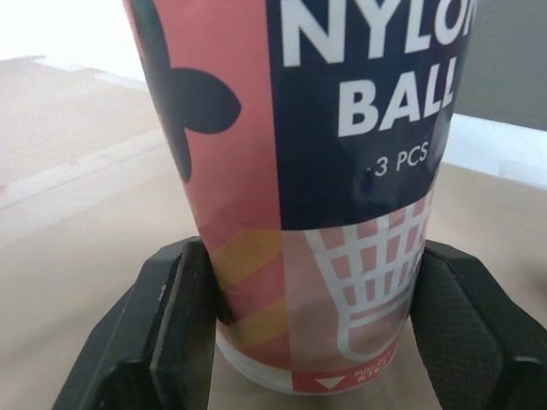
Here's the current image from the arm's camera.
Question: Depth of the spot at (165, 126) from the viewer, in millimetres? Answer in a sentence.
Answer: The estimated depth of the spot at (165, 126) from the camera is 65 mm.

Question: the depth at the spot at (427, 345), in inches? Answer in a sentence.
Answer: From the viewpoint of this photo, the spot at (427, 345) is 3.2 in away.

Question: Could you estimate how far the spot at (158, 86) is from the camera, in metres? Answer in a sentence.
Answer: From where the picture was taken, the spot at (158, 86) is about 0.061 m away.

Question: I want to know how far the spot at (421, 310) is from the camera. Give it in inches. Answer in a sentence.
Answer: In this image, the depth of the spot at (421, 310) is roughly 3.4 in.

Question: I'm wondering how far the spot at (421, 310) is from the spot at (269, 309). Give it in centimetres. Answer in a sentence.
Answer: The estimated distance from the spot at (421, 310) to the spot at (269, 309) is 3.7 cm.

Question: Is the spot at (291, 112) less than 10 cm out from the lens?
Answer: yes

